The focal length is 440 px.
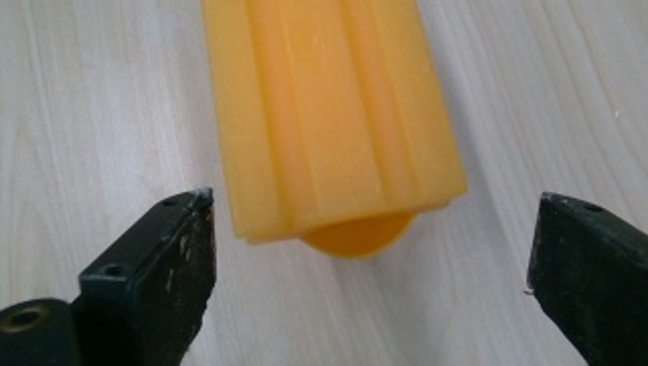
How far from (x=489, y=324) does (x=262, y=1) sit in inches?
6.71

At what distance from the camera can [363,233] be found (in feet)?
0.495

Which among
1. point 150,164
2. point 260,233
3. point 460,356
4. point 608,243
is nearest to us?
point 608,243

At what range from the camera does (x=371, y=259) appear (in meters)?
0.212

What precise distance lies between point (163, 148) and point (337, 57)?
4.87 inches

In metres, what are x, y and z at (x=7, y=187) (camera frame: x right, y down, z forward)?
(-0.160, 0.002, 0.223)

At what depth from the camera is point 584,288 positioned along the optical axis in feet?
0.264

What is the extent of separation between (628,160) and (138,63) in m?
0.260

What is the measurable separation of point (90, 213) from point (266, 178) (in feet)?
0.438

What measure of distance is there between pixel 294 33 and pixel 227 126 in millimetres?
38

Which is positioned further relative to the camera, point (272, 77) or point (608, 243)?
point (272, 77)

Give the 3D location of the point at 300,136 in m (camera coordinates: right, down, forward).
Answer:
(-0.007, -0.014, 0.135)

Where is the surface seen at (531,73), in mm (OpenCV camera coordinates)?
(110, -58, 231)

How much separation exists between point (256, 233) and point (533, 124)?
0.165 metres

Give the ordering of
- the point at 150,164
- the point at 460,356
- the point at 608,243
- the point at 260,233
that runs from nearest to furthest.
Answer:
the point at 608,243 < the point at 260,233 < the point at 460,356 < the point at 150,164

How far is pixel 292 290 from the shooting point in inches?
8.24

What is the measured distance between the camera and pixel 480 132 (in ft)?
0.736

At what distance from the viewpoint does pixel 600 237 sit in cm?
7.6

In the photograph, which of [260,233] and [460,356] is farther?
[460,356]

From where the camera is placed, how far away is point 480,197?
217 millimetres

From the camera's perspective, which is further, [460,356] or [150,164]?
[150,164]

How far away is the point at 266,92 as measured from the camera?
139 mm

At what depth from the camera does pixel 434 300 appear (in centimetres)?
20.7
